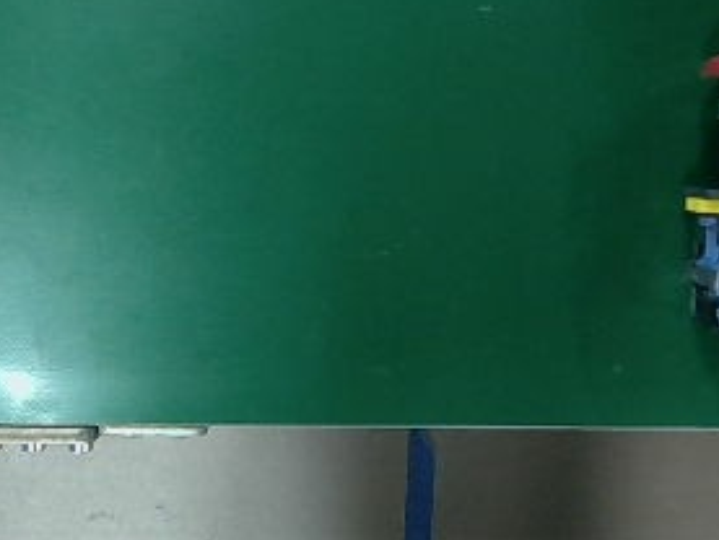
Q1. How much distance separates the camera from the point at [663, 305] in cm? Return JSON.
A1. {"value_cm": 36.9}

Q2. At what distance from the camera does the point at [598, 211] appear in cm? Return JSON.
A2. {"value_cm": 36.7}

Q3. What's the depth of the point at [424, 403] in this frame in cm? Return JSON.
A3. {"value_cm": 36.5}

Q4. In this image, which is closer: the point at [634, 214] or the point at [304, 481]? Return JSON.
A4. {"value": "point at [634, 214]"}

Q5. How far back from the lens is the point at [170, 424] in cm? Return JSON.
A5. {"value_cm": 36.2}

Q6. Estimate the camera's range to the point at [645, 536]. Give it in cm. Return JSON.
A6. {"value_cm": 44.5}

